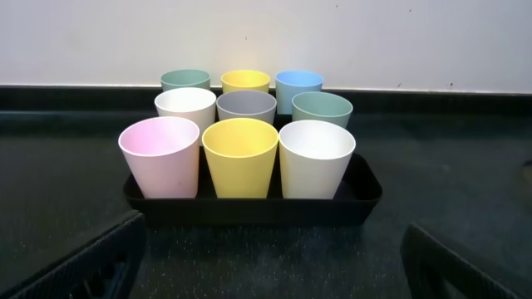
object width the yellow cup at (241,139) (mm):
62
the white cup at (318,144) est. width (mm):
63
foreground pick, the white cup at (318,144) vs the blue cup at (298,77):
white cup
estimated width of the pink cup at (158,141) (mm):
64
